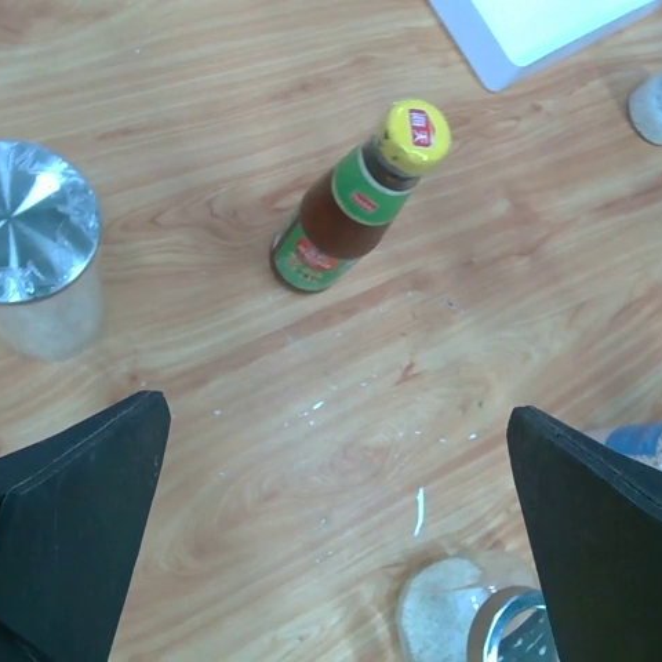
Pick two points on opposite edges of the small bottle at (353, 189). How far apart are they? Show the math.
Actual size ≈ 4.1 cm
Opposite edges: (332, 168), (388, 224)
Size in the image = √((388 − 332)² + (224 − 168)²) = 79 px
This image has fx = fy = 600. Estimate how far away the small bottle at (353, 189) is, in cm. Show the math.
Distance from the camera = focal length × actual size ÷ size in the image = 600 × 4.1 ÷ 79 = 31.1 cm
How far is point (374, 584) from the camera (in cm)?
40.8
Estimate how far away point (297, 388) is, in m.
0.419
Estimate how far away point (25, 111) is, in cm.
39.5
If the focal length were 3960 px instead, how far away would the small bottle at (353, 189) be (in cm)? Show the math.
Distance from the camera = focal length × actual size ÷ size in the image = 3960 × 4.1 ÷ 79 = 205.5 cm
